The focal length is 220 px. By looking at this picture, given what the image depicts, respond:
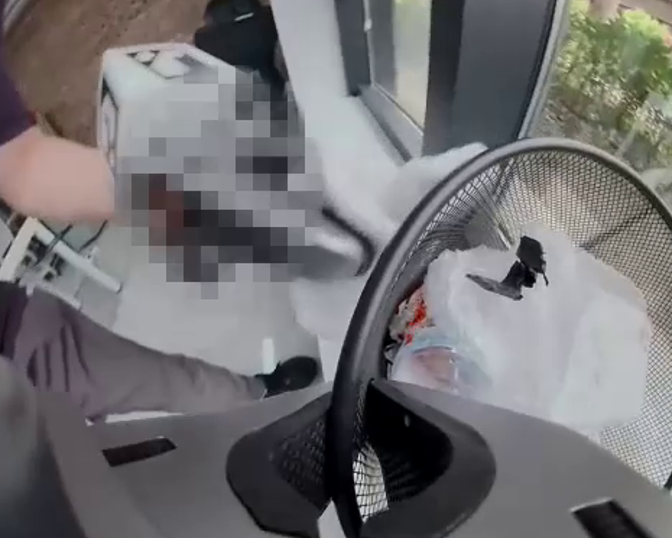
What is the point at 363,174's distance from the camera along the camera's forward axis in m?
0.553

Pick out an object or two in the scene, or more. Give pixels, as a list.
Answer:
- mesh trash bin (617, 217)

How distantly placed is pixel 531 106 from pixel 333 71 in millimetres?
892

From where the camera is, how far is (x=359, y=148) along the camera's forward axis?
2.044ft

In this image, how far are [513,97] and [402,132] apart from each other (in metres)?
0.445

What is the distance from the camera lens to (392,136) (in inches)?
23.86

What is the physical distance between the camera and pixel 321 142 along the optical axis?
0.675m

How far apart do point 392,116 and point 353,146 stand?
186 mm

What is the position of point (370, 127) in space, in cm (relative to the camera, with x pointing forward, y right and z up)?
(68.5, 11.1, 49.7)

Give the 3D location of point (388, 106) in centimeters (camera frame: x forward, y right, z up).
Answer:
(67.7, 17.5, 59.7)

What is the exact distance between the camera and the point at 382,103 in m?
0.697

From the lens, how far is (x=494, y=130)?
22.1 centimetres

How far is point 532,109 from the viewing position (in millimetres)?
184

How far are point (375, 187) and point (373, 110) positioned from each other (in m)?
0.449

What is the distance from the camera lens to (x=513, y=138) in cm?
22.9
